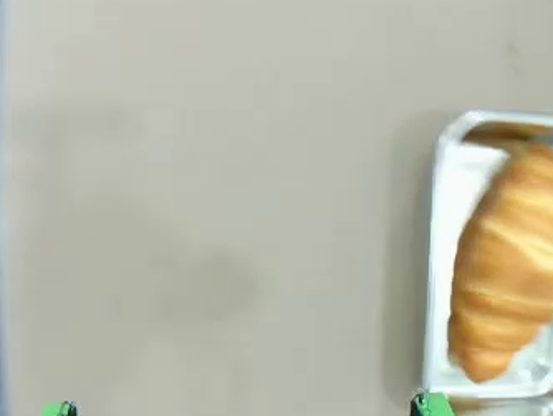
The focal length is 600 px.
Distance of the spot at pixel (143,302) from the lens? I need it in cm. 34.9
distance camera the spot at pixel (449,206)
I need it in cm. 35.5
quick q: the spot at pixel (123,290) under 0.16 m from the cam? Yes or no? no
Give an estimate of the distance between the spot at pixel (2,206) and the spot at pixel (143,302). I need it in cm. 10.5
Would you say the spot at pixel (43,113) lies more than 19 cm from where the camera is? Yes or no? yes
